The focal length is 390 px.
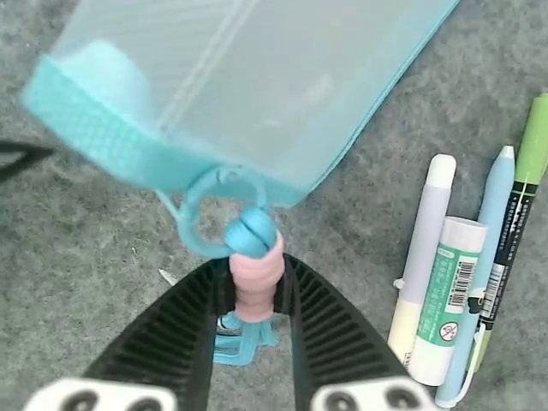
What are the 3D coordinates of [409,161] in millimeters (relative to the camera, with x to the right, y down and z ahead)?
(61, -21, 183)

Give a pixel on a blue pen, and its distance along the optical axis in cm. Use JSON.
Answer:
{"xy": [493, 232], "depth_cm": 18.5}

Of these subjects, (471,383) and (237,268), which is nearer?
(237,268)

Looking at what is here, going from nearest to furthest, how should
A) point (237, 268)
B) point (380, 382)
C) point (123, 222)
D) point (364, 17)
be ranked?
point (380, 382)
point (237, 268)
point (364, 17)
point (123, 222)

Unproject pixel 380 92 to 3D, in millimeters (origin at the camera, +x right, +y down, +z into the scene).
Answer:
(45, -52, 176)

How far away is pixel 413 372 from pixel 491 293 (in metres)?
0.055

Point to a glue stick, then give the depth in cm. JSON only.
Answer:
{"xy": [449, 290], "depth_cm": 18.0}

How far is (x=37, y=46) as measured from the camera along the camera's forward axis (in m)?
0.163

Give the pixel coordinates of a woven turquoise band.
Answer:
(103, 129)

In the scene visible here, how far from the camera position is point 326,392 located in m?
0.075

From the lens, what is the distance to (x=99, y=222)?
17.8cm

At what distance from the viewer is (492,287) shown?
192mm

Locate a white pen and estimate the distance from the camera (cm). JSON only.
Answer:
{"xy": [425, 248], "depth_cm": 18.2}

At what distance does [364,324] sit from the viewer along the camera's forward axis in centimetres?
9.8

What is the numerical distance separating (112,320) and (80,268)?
3.0 centimetres

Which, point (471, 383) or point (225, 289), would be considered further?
point (471, 383)

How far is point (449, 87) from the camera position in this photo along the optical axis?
0.179 meters

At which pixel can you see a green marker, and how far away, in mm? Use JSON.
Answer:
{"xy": [527, 171], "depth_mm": 183}

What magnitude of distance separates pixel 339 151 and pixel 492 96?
0.076 metres

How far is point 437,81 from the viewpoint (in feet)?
0.584

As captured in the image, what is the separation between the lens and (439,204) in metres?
0.180

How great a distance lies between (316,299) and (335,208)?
0.267 ft
